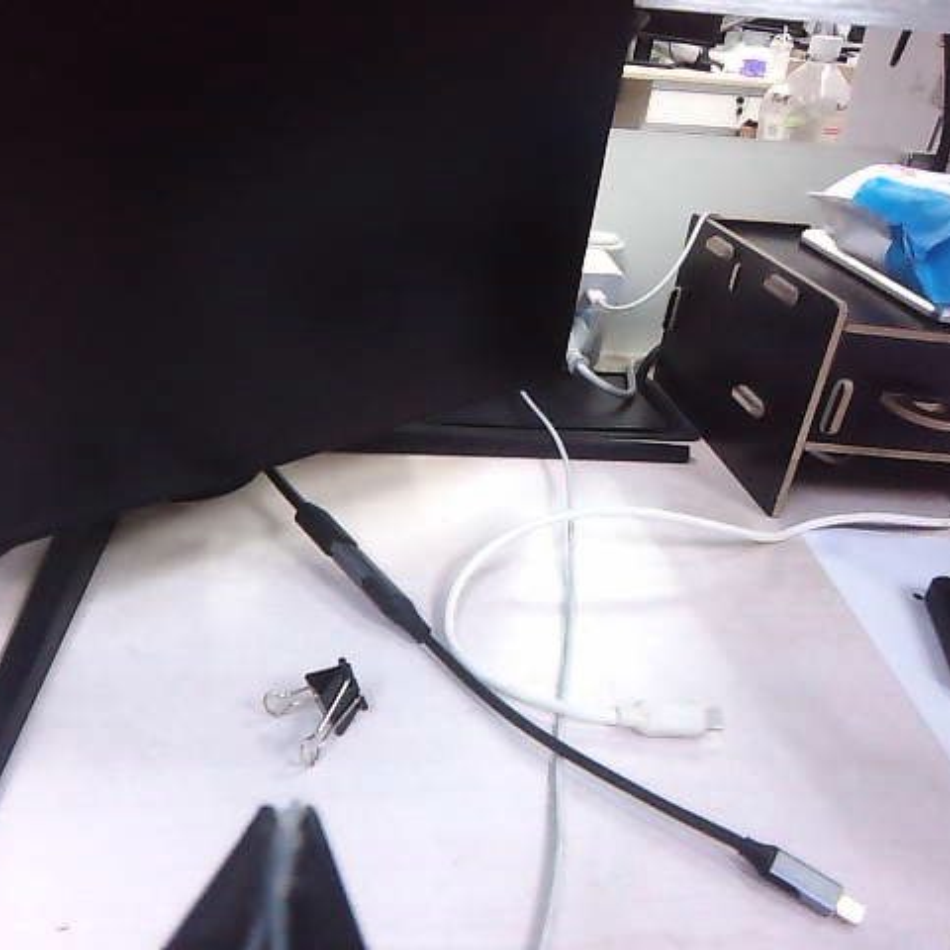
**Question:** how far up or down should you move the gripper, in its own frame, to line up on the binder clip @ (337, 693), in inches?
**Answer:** It's 5.6 inches down in the gripper's frame.

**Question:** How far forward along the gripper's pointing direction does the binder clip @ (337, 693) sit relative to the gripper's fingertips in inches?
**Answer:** I'd say 6.9 inches.

